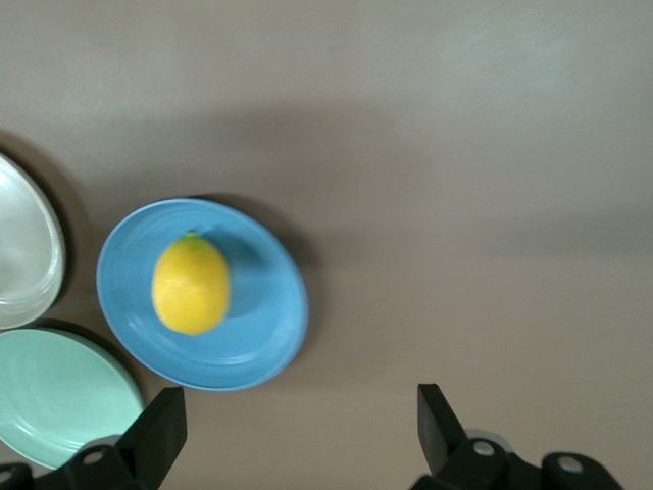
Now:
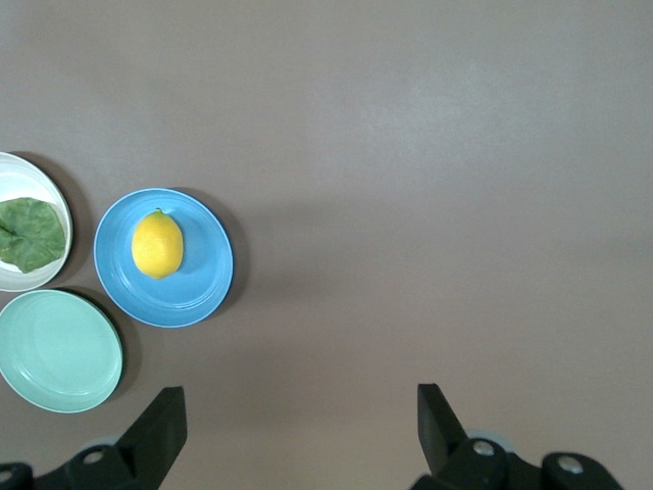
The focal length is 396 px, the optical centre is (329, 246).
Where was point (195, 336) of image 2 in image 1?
[244, 392]
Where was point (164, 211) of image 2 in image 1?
[199, 232]
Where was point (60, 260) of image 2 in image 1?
[52, 292]
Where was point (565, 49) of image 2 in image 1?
out of view
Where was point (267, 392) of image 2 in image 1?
[341, 463]
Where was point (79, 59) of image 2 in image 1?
out of view
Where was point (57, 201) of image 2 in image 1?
[39, 208]
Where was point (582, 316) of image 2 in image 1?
out of view
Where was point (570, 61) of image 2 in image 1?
out of view
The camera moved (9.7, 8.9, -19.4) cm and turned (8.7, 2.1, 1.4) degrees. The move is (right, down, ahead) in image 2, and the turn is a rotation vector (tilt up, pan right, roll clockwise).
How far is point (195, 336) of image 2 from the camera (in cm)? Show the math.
In image 1: (244, 392)
Lens distortion: small
Without the rotation = (244, 392) rotated by (-8.7, -2.1, -1.4) degrees = (227, 469)
Disparity in y = 469 - 336 = 133 px
Pixels from centre = 469 - 246 = 223 px
Depth = (focal length * move down - pixels from centre * move ahead) / disparity = (396 * 8.9 - 223 * (-19.4)) / 133 = (3524.4 - (-4326.2)) / 133 = 7850.6 / 133 = 59.0 cm
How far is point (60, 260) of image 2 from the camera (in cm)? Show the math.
In image 1: (52, 292)
Lens distortion: small
Without the rotation = (52, 292) rotated by (-8.7, -2.1, -1.4) degrees = (22, 364)
Disparity in y = 364 - 260 = 104 px
Pixels from centre = 364 - 246 = 118 px
Depth = (focal length * move down - pixels from centre * move ahead) / disparity = (396 * 8.9 - 118 * (-19.4)) / 104 = (3524.4 - (-2289.2)) / 104 = 5813.6 / 104 = 55.9 cm
